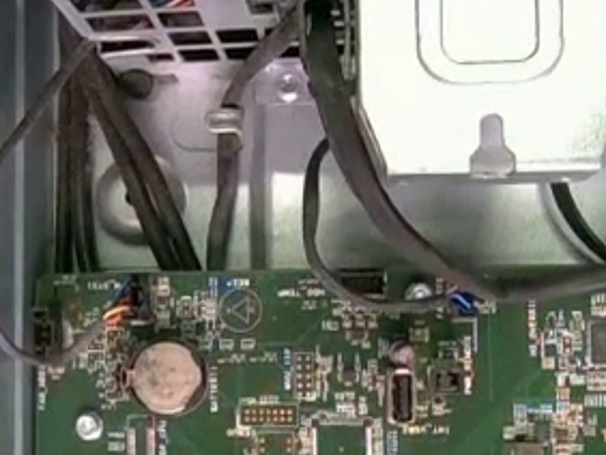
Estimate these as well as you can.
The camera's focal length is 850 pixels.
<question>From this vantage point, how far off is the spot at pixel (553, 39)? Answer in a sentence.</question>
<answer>It's roughly 0.16m from the lens.</answer>
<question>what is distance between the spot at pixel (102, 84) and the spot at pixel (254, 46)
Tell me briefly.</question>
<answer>Around 0.05m.</answer>
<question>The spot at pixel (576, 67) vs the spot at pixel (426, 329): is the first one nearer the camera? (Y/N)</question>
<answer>Y</answer>
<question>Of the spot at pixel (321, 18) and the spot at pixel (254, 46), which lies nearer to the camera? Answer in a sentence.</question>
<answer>The nearer one is the spot at pixel (321, 18).</answer>
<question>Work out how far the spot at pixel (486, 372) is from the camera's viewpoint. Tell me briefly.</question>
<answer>Maybe 0.23m.</answer>
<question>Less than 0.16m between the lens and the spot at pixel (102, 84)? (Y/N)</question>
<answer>N</answer>
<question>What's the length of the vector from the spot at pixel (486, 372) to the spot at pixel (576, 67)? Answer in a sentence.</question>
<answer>It's about 0.10m.</answer>
